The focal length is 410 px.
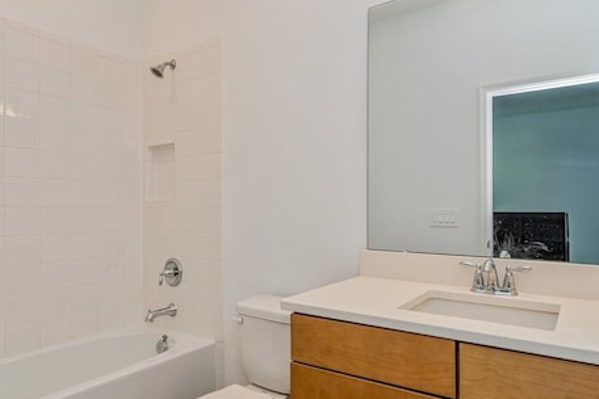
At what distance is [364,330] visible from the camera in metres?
1.13

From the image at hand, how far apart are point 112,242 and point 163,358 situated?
2.77 ft

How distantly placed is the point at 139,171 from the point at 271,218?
3.60 ft

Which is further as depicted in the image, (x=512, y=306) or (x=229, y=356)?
(x=229, y=356)

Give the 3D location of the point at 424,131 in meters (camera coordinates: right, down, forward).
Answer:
(0.51, -0.27, 1.62)

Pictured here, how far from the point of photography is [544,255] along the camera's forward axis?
132 cm

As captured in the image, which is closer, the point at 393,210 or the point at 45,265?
the point at 393,210

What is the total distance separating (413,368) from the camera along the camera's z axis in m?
1.03

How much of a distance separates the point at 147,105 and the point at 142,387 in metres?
1.65

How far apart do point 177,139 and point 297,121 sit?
2.84 ft

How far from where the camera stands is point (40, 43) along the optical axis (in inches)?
90.3

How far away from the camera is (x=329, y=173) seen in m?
1.87

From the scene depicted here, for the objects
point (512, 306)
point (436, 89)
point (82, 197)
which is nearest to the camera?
point (512, 306)

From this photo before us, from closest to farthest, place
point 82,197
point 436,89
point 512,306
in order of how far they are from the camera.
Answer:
point 512,306
point 436,89
point 82,197

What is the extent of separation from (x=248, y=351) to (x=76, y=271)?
3.90ft

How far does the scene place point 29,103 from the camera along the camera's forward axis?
225 cm

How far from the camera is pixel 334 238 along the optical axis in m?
1.84

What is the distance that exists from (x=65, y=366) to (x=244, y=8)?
2.11 m

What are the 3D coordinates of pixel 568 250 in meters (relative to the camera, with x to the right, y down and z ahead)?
(0.89, 0.17, 1.28)

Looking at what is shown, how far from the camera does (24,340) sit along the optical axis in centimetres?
218

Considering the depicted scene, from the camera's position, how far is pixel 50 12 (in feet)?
7.69

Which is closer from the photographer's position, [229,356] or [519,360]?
[519,360]

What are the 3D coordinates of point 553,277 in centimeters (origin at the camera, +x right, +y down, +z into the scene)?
(85, 26, 129)
